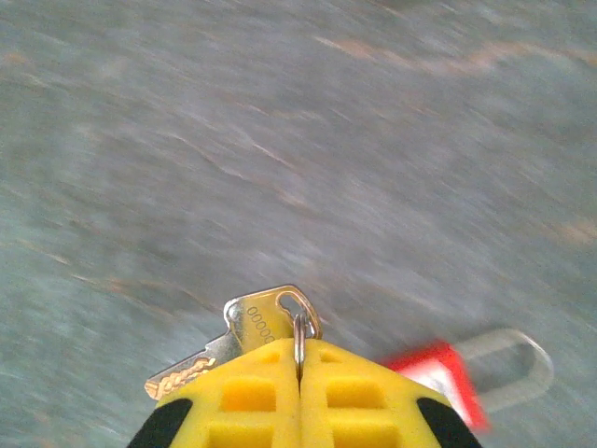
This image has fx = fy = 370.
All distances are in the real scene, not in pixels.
For the log: distance between the spot at <539, 89> and the spot at <56, 69>? Tell me briefly.
=> roughly 31.2 cm
Distance from the spot at <276, 240> to the spot at <562, 157>? Tell me briefly.
=> Just about 16.7 cm.
How far from the camera would you say the spot at <306, 143> is? Tell me briefly.
=> 22.1 cm.
If I'm looking through this camera, how far away is the spot at <539, 89>? Tell me briefly.
=> Roughly 20.8 cm from the viewpoint.
What's the z-distance of the spot at <276, 240> from the camera? Tell me briefly.
=> About 21.6 cm from the camera.
How far from the camera would you say the spot at <469, 273> is? Tell me briefly.
=> Estimated at 19.9 cm.
Out of the spot at <562, 157> and the spot at <56, 69>, which one is the farther away? Answer in a sentence.
=> The spot at <56, 69>, it's more distant.
